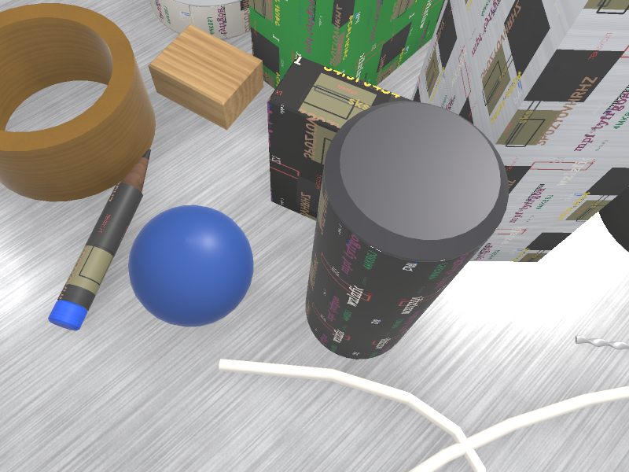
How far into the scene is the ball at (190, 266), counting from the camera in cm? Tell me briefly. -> 20.7cm, roughly.
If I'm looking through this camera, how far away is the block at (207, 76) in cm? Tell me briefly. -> About 28.8cm.
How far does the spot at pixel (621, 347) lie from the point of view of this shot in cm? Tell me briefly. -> About 25.7cm from the camera.
